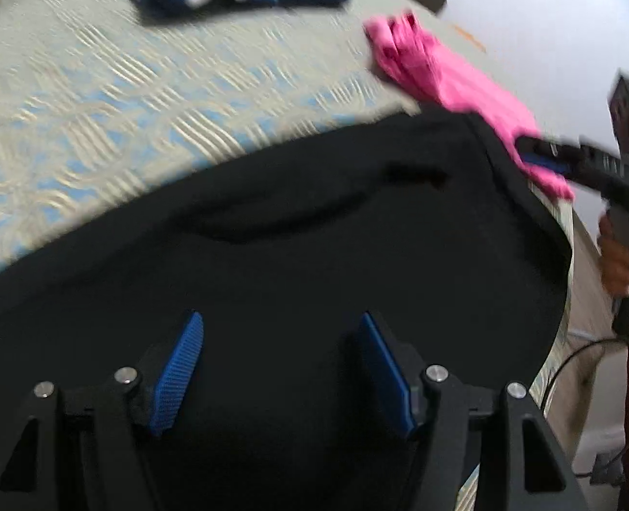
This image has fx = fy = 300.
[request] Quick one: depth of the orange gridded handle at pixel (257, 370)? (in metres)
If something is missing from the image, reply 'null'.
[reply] null
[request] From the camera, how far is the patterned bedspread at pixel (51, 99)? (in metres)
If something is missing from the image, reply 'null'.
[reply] about 0.149 metres
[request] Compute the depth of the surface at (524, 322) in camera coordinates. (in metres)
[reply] about 0.164 metres
